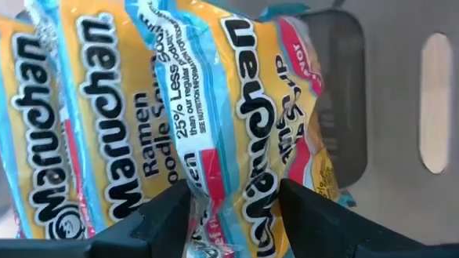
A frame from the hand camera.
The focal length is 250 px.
To face the yellow Maruchan packet located at column 251, row 134 head-on, the arm should shift in its camera frame up.
In the left-right direction, the yellow Maruchan packet located at column 251, row 134 is displaced from the claw by 0.4 centimeters to the right.
